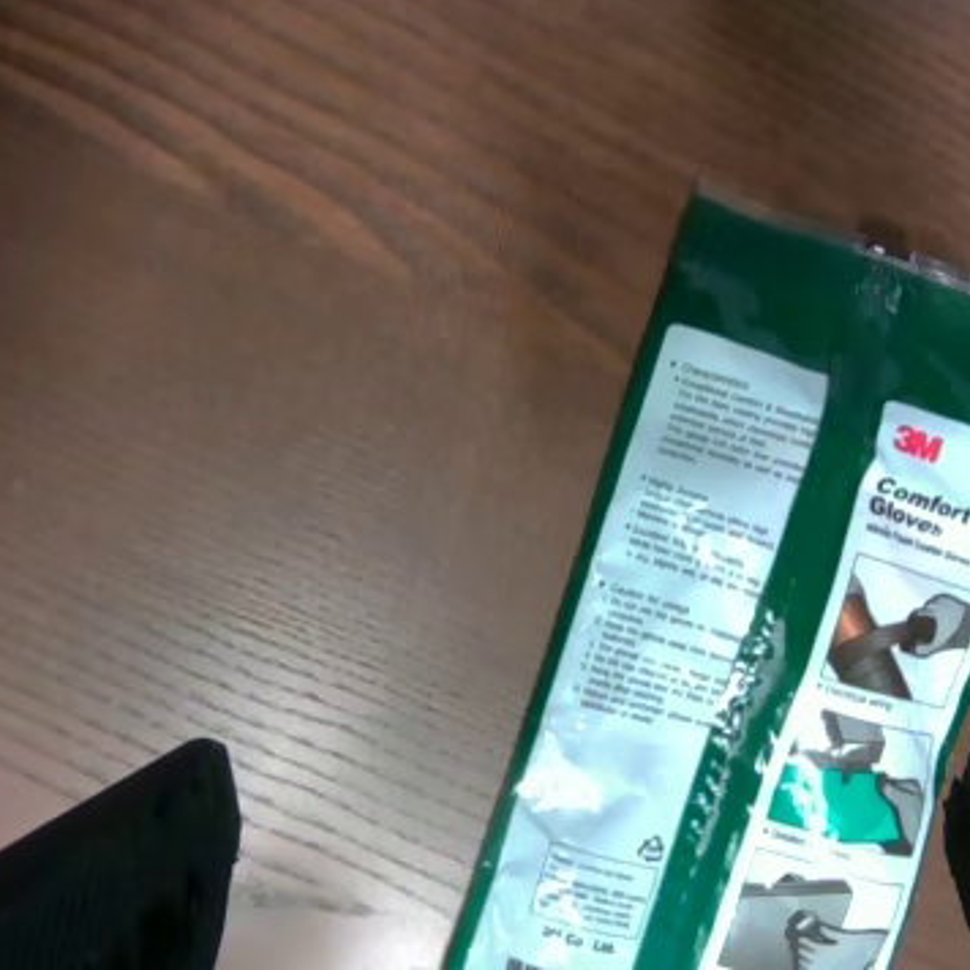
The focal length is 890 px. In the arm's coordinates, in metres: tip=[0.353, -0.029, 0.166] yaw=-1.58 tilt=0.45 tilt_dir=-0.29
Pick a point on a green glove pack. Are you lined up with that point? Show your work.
Green glove pack: pixel (856, 407)
Spot straight below the gripper: (507, 579)
Error right in the picture ≈ 0.103 m
Error up in the picture ≈ 0.053 m
Picture right, in the arm's axes = (cos(yaw), sin(yaw)) = (cos(-1.58), sin(-1.58)) = (-0.009, -1.000)
Picture up, in the arm's axes = (-sin(yaw), cos(yaw)) = (1.000, -0.009)
Move = error right · picture right + error up · picture up = 0.103 · (-0.009, -1.000) + 0.053 · (1.000, -0.009) = (0.052, -0.103) m
Goal = tip + move = (0.353, -0.029) + (0.052, -0.103) = (0.405, -0.132) m
Distance to move = √(0.052² + (-0.103)²) = 0.115 m
Lined up (within 0.02 m)? 0.115 ≥ 0.02, so no
